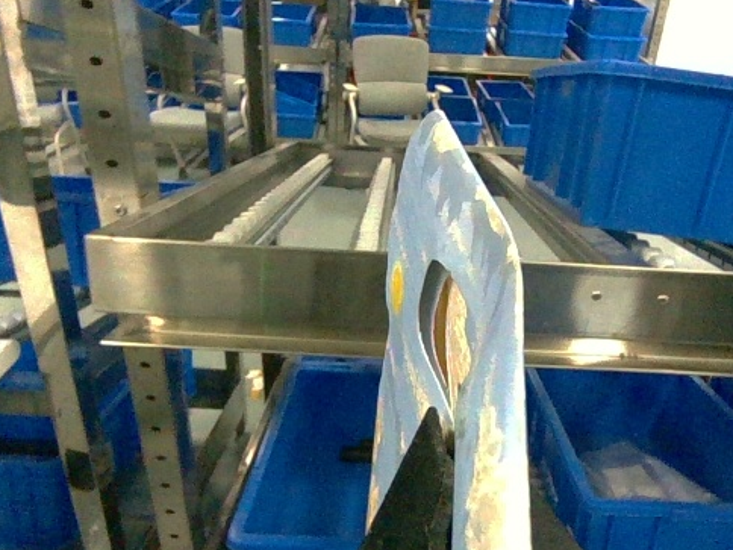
Under 0.049 meters from the camera, the flower gift bag at column 446, row 367? Return a boolean.
false
Depth to the point at column 412, row 220, please.
around 0.131 meters
Let me know the depth of the point at column 464, row 249.
around 0.096 meters
Work out how far the point at column 464, row 249 is from the flower gift bag at column 446, row 367.
around 0.026 meters
please estimate depth for the point at column 526, row 228
around 0.845 meters
